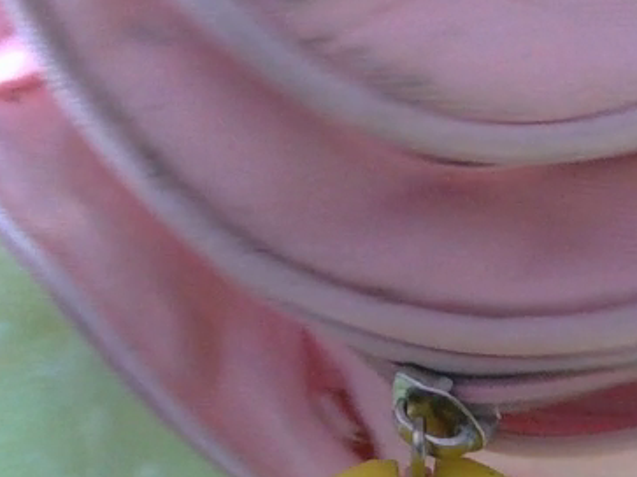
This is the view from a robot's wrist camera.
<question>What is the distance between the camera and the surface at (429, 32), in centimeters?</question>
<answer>I'd estimate 7.5 cm.</answer>
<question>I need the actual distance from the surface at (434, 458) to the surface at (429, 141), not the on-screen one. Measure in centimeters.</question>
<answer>The distance is about 4.0 cm.</answer>
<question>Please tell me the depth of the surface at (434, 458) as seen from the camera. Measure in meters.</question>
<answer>0.085 m from the camera.</answer>
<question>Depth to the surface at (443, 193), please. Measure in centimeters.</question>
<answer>The surface at (443, 193) sits about 8.1 cm away.</answer>
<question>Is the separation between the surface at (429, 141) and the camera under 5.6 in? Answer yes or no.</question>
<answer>Yes.</answer>
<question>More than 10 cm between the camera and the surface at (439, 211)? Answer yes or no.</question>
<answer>No.</answer>
